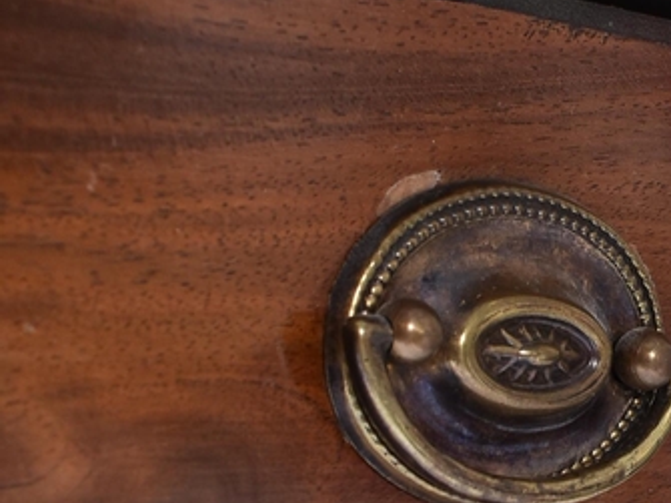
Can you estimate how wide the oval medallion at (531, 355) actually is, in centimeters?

2.3 cm.

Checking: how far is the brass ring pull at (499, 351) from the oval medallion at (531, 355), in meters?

0.005 m.

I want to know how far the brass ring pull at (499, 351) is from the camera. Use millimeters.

276 mm.

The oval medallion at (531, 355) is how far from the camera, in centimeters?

27.7 cm.

